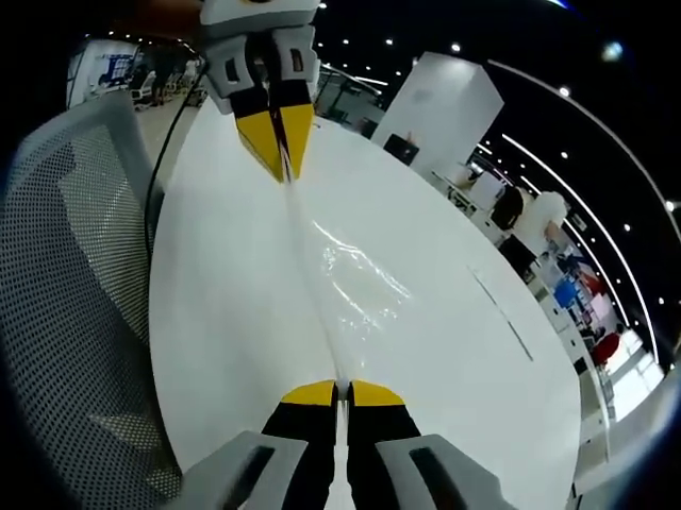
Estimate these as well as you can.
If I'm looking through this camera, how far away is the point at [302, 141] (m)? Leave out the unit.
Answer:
0.119
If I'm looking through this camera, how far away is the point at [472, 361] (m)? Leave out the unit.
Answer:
0.241
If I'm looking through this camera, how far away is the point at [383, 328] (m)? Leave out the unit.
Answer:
0.220
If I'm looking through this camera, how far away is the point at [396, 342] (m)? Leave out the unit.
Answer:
0.215
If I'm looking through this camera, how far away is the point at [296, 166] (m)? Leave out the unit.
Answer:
0.124
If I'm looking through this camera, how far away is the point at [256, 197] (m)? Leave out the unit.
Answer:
0.275
